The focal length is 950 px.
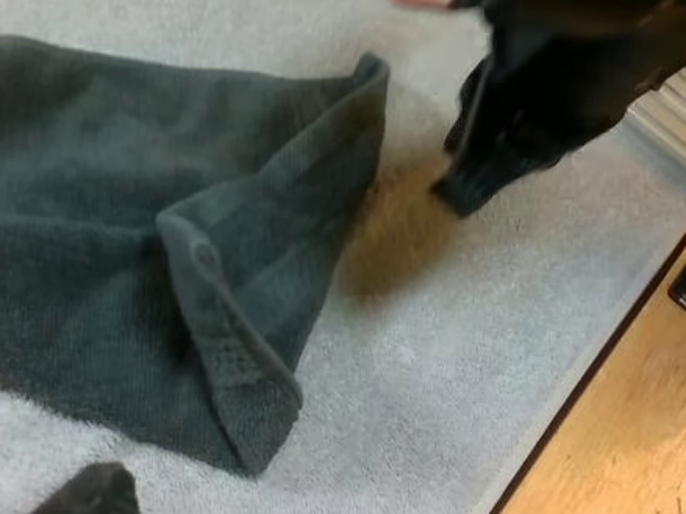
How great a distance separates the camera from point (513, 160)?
0.381 m

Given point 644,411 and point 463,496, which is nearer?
point 463,496

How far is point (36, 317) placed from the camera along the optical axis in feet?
1.310

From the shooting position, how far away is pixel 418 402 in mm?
442

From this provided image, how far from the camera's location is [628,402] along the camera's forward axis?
48.3cm

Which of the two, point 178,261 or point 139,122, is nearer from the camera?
point 178,261

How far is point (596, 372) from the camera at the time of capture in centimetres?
48.6

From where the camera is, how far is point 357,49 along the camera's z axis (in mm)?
559

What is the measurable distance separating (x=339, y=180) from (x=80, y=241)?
0.130 meters

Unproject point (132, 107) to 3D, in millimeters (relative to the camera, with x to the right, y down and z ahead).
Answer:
(-103, -74, 477)

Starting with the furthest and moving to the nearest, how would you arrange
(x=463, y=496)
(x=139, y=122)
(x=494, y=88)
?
(x=139, y=122) → (x=463, y=496) → (x=494, y=88)

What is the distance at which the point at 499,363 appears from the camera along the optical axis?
0.469m

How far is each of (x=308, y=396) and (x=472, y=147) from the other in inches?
5.24

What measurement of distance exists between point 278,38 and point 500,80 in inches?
8.38

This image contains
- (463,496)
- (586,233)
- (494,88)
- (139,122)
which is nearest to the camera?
(494,88)

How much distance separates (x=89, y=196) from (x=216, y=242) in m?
0.064

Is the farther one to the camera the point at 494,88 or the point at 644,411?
the point at 644,411

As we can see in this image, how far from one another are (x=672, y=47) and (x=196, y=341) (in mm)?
209

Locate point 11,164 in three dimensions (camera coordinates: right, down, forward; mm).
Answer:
(-148, -41, 438)

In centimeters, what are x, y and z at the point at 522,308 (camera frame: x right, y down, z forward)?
(9.4, 2.7, 49.3)

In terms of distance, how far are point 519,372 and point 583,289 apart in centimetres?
7.3

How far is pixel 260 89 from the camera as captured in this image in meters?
0.511

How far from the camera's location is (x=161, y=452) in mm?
391
